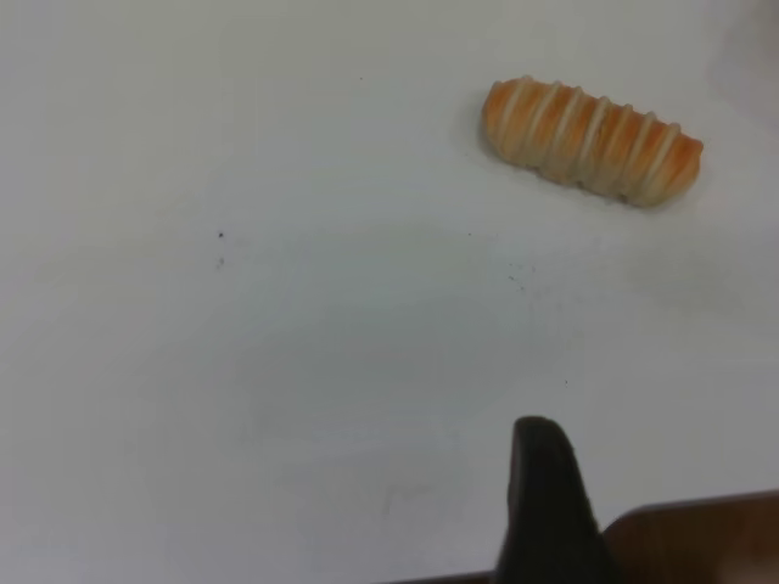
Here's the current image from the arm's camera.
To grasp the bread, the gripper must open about 54 millimeters.
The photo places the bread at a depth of 445 millimeters.
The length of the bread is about 135 millimeters.
